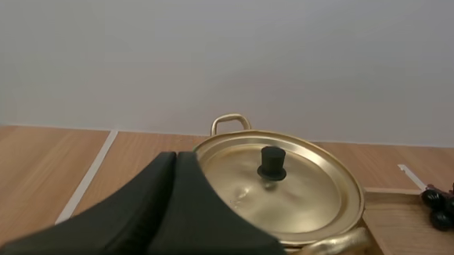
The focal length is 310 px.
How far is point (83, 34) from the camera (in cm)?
45.1
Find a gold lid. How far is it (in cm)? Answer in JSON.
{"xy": [313, 205], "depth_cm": 26.2}
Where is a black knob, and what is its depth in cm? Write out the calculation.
Pixel: (270, 170)
Edges: (272, 146), (272, 180)
Size in the image = 180 − 146 = 34 px
Actual size ≈ 3.1 cm
Depth = focal length × actual size / size in the image = 310 × 3.1 / 34 = 28.3 cm
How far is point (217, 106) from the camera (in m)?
0.493
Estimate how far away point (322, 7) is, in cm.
43.2
